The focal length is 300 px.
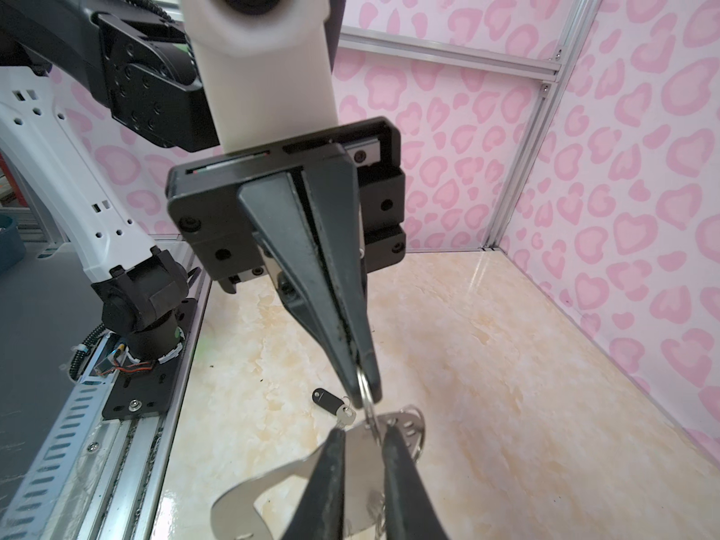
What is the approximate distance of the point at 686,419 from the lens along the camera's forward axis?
0.467 meters

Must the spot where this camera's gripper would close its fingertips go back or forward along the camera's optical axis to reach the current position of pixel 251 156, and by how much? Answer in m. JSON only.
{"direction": "forward", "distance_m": 0.034}

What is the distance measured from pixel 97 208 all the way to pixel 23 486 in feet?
0.906

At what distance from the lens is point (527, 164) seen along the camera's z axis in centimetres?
74.8

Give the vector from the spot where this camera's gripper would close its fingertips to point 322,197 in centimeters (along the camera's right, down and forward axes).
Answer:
(-1.4, -7.6, 1.6)

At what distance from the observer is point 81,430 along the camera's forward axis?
0.357 m

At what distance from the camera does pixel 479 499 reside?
0.348 metres

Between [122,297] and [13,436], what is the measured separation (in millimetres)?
188

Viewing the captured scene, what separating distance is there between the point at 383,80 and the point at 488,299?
47.8cm

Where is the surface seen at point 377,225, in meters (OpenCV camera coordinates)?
(0.010, -0.022, 0.160)

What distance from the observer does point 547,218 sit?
70.9cm

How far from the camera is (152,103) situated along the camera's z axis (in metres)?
0.189

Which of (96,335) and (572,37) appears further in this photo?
(572,37)

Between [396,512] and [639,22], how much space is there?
2.656 feet

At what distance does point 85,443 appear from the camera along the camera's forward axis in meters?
0.346

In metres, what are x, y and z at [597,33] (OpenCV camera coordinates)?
(0.473, -0.441, 0.595)

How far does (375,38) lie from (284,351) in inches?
21.35

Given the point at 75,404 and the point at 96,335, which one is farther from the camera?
the point at 96,335

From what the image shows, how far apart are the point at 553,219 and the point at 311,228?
750 millimetres

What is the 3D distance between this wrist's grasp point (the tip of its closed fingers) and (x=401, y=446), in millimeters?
18

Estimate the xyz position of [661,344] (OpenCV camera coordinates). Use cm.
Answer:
(50.5, 11.7, 49.8)

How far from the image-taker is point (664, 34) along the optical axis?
493 mm

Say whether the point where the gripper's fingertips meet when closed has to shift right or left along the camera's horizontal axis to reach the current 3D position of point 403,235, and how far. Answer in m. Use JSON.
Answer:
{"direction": "right", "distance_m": 0.023}

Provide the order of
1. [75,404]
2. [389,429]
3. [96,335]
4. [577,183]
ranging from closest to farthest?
[389,429] → [75,404] → [96,335] → [577,183]

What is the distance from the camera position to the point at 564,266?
0.665 m

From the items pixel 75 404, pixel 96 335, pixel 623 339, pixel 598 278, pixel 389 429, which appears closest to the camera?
pixel 389 429

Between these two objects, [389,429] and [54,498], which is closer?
[389,429]
